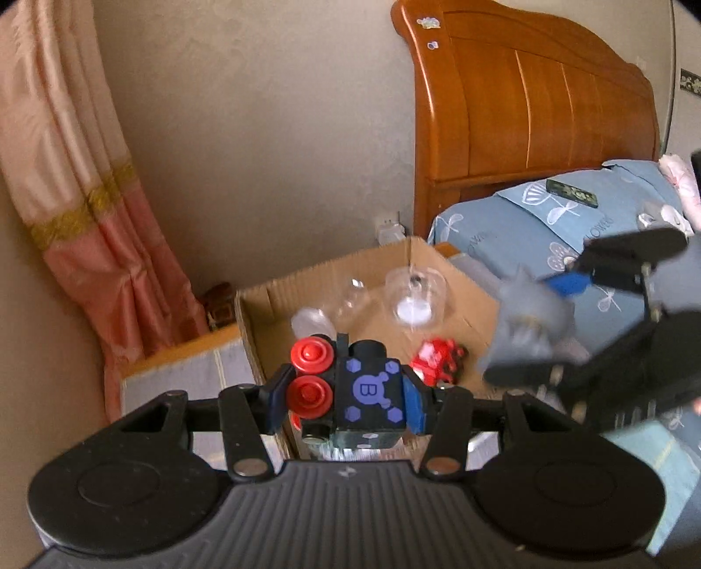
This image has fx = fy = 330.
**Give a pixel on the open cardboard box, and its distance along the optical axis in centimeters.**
(x=472, y=288), 35.5 cm

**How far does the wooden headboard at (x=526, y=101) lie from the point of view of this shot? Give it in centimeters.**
75.3

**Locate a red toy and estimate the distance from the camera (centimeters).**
(x=438, y=359), 31.2 cm

